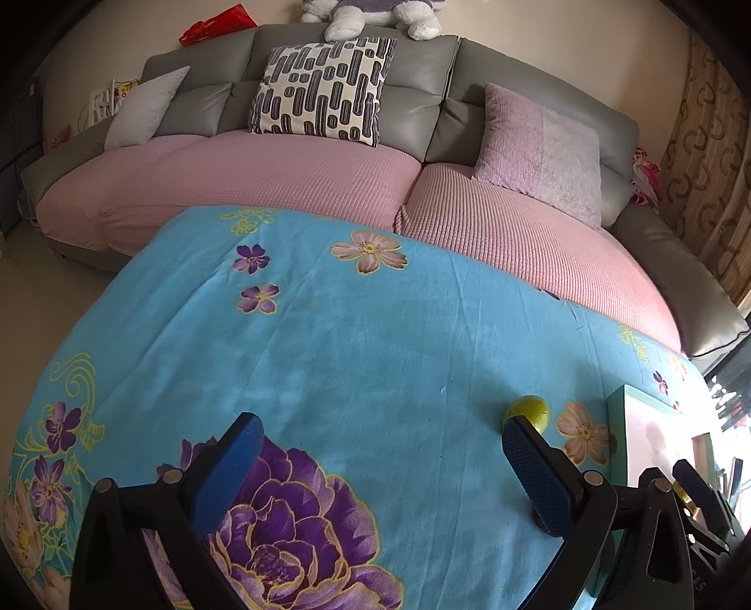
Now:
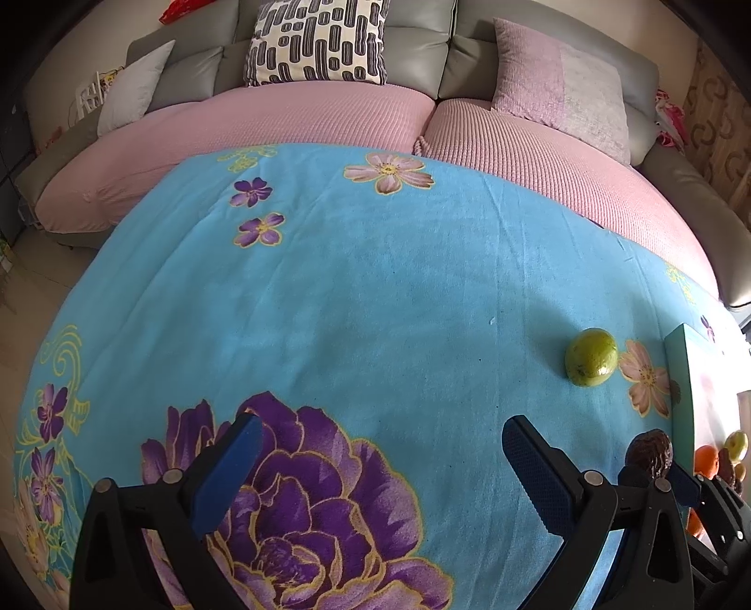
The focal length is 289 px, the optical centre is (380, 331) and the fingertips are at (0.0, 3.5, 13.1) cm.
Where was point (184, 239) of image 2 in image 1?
[191, 296]
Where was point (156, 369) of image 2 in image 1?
[170, 407]
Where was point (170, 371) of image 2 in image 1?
[183, 411]
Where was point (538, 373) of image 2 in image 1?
[477, 431]
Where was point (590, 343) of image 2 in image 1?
[522, 408]
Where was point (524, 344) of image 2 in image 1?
[467, 408]
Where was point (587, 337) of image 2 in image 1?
[522, 403]
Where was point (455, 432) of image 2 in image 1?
[406, 474]
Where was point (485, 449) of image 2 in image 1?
[429, 487]
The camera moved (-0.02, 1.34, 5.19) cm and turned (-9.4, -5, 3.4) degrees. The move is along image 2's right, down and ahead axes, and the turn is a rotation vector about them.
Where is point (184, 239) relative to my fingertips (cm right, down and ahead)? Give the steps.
In image 1: (191, 296)
Lens distortion: too large to triangulate
Estimated depth ≈ 19.2 cm
Right of the camera ≈ -16.5 cm
Down from the camera ≈ -7.7 cm
Offset = (right, down, depth) − fingertips = (-16.5, -7.7, 19.2) − (0.0, 3.5, 13.1) = (-16.5, -11.2, 6.1) cm
Between the fingers? no
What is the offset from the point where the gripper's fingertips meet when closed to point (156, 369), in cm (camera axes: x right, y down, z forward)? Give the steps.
In image 1: (170, 407)
Lens distortion: significant, but it mostly cancels in the depth
With the camera's turn undone = (170, 407) rotated by (9.4, 5, -3.4) degrees = (215, 366)
Parallax in x = 215 − 156 = 59 px
Pixels from centre = 215 − 380 = -165 px
Depth = (focal length × move right − pixels from centre × move ahead) / parallax = (289 × (-0.02) − (-165) × 5.19) / 59 = (-5.78 − (-856.35)) / 59 = 850.57 / 59 = 14.4 cm
Right of the camera ≈ -14.5 cm
Down from the camera ≈ 2.4 cm
Offset = (right, down, depth) − fingertips = (-14.5, 2.4, 14.4) − (0.0, 3.5, 13.1) = (-14.5, -1.1, 1.3) cm
Between the fingers? no
